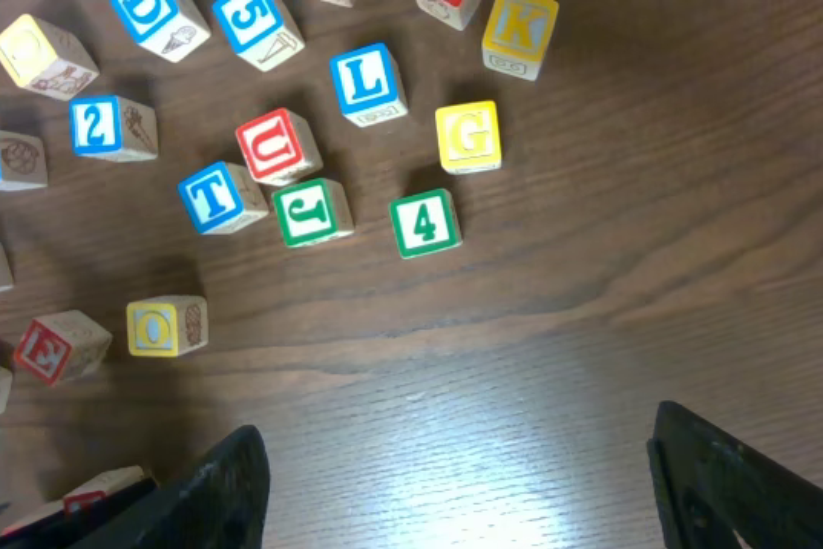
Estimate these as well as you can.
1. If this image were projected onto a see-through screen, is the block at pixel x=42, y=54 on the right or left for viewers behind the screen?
Right
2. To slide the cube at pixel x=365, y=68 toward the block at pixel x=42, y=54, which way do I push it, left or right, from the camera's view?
Left
